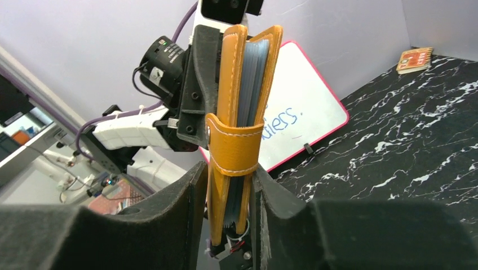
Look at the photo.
The credit cards at (251, 85) is on the left or the right of the end effector?
That's right.
